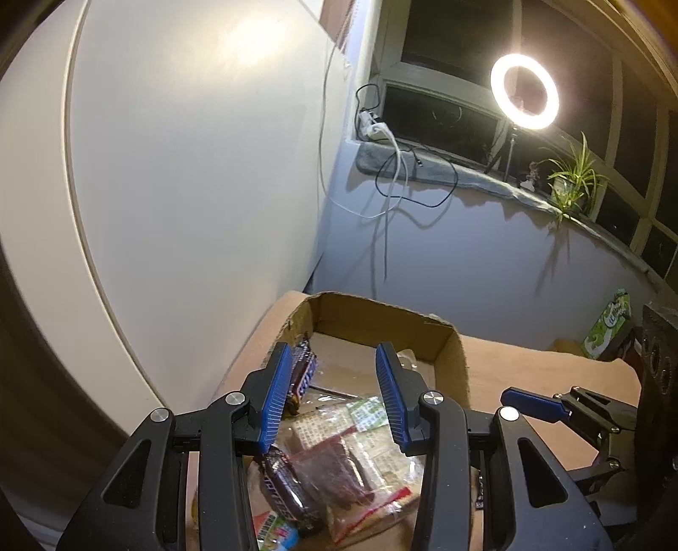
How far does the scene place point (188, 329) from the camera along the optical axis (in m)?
0.178

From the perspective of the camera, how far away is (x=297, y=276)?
515 millimetres

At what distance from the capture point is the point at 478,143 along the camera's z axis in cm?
112.8

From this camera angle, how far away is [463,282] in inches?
28.36

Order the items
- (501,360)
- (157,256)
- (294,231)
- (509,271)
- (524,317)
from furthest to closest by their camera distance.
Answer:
(524,317) > (509,271) > (294,231) > (501,360) > (157,256)

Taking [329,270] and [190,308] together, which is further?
[329,270]

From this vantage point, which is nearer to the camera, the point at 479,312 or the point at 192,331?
the point at 192,331

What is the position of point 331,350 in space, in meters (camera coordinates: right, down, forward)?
(-0.003, 0.080, 0.290)

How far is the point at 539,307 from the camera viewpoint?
0.695m

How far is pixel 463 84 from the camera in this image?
94.8 cm

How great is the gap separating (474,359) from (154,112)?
0.405m

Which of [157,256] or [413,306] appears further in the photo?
[413,306]

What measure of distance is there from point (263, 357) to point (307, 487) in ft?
0.594

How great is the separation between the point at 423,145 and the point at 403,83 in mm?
369

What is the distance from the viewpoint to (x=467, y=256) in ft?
2.225

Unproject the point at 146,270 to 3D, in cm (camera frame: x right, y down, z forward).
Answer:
(-10.9, -0.6, 12.2)

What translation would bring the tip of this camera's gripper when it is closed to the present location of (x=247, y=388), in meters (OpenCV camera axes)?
(-0.032, 0.005, -0.045)

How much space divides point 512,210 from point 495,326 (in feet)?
1.357

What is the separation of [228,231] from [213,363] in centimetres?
12.8

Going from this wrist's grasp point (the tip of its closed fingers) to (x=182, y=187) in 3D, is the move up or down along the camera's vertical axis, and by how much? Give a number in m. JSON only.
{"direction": "up", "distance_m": 0.093}

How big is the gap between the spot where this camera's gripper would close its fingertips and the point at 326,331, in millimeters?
180

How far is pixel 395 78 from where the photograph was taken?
1.018 metres

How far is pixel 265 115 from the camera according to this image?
20.9 cm

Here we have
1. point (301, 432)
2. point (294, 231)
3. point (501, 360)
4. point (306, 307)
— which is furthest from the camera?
point (294, 231)

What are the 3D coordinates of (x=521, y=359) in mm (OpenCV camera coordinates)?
(286, 122, 309)

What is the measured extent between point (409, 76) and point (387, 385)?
1465 millimetres

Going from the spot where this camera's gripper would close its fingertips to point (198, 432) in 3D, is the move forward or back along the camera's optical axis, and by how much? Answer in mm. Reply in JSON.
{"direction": "back", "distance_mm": 67}
